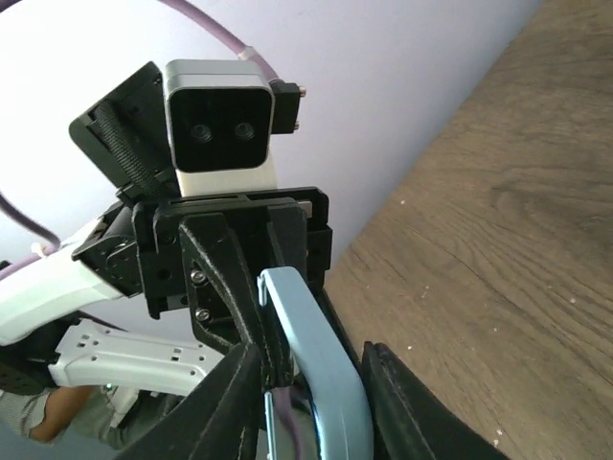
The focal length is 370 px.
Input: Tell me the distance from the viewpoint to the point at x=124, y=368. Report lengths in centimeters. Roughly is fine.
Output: 40 cm, roughly.
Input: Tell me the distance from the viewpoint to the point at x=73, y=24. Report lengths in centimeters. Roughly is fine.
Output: 54 cm, roughly.
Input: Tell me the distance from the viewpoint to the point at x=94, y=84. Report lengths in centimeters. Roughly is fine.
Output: 57 cm, roughly.
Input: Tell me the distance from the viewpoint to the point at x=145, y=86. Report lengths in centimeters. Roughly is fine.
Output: 21 cm, roughly.
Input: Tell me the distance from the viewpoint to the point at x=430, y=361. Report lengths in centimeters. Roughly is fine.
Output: 41 cm, roughly.
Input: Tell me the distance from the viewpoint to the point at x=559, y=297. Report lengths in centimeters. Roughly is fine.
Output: 33 cm, roughly.
